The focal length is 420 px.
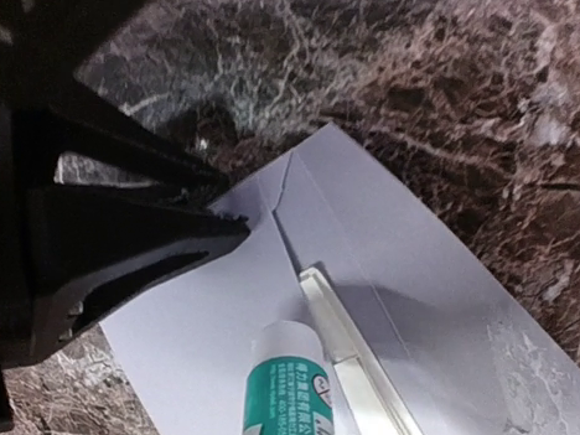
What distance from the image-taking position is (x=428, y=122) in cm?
13.0

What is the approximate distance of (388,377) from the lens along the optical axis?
4.97 inches

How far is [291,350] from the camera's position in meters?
0.102

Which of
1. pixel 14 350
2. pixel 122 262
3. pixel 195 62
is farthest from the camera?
pixel 195 62

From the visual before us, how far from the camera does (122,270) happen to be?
0.300 ft

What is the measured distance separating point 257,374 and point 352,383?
44 millimetres

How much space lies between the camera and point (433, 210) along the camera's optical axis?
0.429 ft

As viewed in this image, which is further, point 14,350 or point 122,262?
point 122,262

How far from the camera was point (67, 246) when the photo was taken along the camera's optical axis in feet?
0.245

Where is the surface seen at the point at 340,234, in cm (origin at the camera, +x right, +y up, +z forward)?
(1.6, -0.6, 13.7)

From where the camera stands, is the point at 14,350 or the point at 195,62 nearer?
the point at 14,350

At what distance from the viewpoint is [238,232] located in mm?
135

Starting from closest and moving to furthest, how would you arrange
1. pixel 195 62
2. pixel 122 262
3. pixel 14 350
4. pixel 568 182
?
pixel 14 350 → pixel 122 262 → pixel 568 182 → pixel 195 62

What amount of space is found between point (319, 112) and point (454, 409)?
4.23 inches

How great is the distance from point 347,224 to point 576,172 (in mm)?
79

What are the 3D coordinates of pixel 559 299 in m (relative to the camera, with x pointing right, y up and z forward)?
(0.089, -0.026, 0.119)

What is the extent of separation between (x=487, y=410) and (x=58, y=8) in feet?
0.479

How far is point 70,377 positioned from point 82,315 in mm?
92

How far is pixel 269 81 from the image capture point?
144 mm

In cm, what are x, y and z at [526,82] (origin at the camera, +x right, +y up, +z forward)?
(7.7, 4.5, 12.0)

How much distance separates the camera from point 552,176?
0.391 feet

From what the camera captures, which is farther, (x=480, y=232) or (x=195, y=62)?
(x=195, y=62)

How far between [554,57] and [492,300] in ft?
0.276
